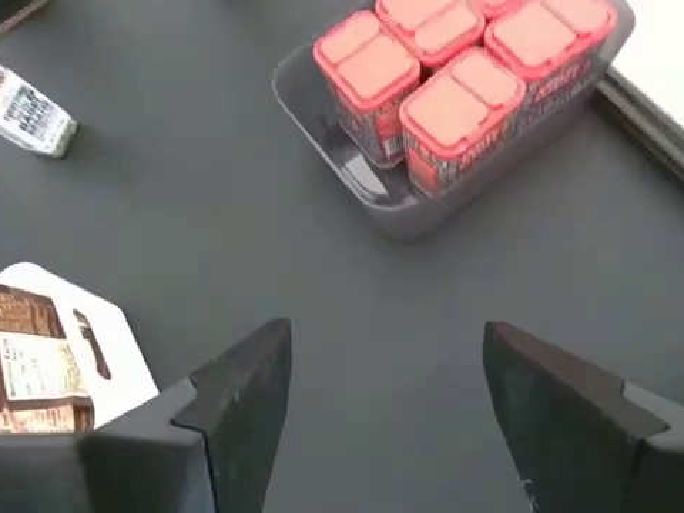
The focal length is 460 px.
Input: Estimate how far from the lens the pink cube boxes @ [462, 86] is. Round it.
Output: Depth: 0.27 metres.
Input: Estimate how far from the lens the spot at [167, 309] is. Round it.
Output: Depth: 0.36 metres.
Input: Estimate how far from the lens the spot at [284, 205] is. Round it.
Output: Depth: 0.37 metres.
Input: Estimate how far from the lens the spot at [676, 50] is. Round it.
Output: Depth: 0.33 metres.
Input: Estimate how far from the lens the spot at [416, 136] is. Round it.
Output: Depth: 0.27 metres.
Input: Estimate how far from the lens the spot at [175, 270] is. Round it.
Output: Depth: 0.37 metres.
